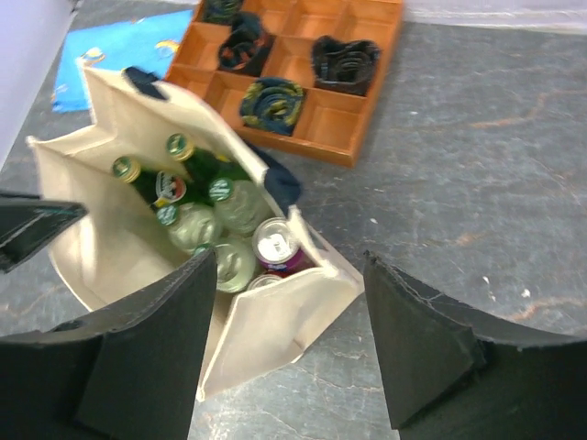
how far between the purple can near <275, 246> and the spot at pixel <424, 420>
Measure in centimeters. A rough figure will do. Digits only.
33
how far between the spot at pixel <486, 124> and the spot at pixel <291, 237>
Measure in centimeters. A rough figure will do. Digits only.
33
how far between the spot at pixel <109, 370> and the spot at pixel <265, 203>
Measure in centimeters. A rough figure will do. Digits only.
37
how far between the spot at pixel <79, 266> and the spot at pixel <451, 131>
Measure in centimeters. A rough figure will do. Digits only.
50
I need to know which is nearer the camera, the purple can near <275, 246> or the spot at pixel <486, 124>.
purple can near <275, 246>
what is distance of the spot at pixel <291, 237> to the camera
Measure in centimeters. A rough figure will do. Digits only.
40
